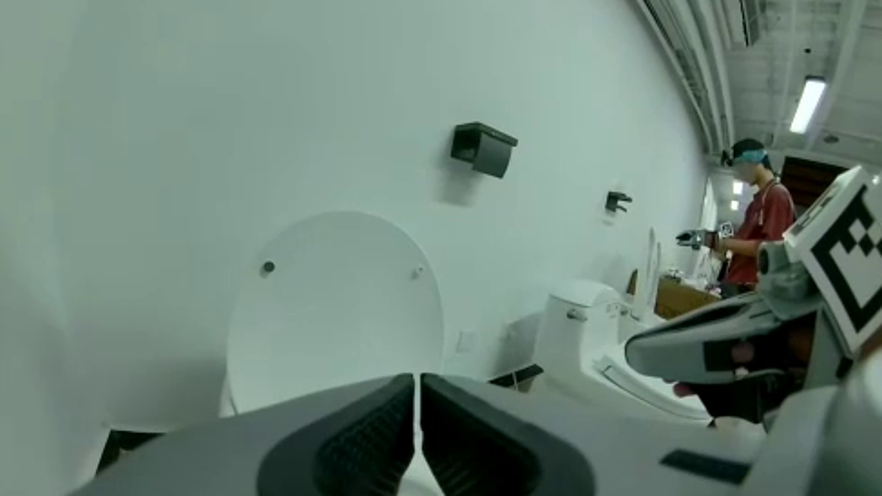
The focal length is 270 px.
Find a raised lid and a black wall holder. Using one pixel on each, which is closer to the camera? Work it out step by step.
Raised lid: at (337, 306), depth ≈ 42.1 cm
Black wall holder: at (480, 147), depth ≈ 73.0 cm
Compare the depths: 42.1 < 73.0
Closer to the camera: raised lid
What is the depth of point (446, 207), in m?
0.844
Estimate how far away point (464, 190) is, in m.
0.864
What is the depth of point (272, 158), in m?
0.583
